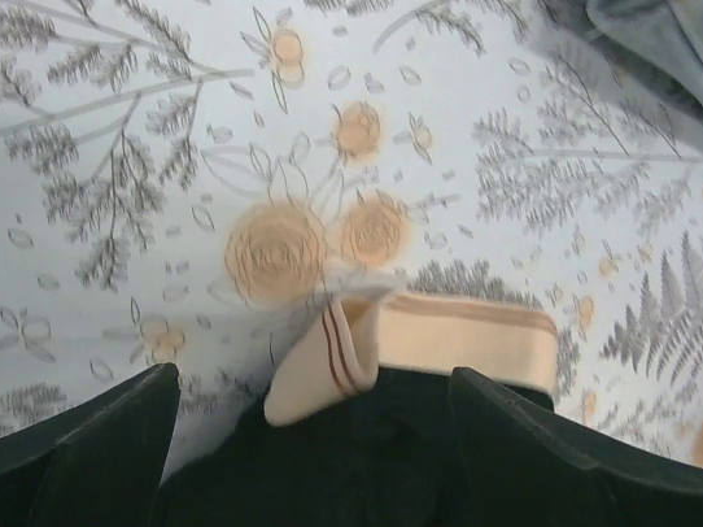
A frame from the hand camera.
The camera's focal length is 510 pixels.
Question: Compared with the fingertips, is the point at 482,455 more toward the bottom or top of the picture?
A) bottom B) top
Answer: A

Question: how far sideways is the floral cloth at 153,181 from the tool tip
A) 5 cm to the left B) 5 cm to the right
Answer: A

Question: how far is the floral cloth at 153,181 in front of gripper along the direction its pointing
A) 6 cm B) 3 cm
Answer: A

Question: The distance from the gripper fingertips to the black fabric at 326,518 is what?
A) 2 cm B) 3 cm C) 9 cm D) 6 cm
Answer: C

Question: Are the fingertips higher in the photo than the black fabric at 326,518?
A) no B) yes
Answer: B

